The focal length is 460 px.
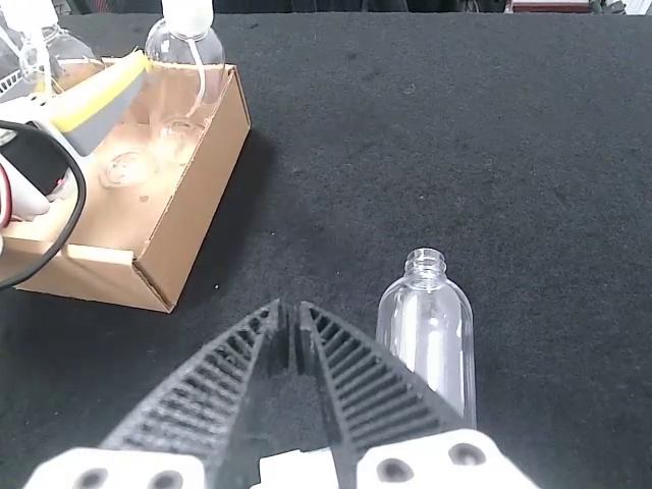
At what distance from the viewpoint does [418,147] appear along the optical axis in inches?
11.94

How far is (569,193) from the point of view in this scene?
0.27m

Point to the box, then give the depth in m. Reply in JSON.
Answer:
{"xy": [195, 218], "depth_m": 0.268}

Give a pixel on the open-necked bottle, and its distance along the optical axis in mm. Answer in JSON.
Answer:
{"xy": [428, 326], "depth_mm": 189}

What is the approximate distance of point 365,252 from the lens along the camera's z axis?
0.863 ft

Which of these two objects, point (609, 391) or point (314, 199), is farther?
point (314, 199)

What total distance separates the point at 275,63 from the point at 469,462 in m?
0.35

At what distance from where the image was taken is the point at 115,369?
23.9cm

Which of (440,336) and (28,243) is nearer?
(440,336)

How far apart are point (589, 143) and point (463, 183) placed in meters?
0.08

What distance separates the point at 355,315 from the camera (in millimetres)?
241

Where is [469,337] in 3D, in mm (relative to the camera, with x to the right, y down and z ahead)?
(66, 43, 205)

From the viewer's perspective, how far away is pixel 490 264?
0.813 feet

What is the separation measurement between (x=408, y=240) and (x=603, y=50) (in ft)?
0.72

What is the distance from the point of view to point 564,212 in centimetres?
26.0

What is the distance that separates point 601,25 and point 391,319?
30.7 cm

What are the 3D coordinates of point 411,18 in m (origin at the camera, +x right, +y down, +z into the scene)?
(0.075, -0.183, 0.384)

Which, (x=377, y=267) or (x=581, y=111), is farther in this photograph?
(x=581, y=111)

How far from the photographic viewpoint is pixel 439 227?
26.6cm
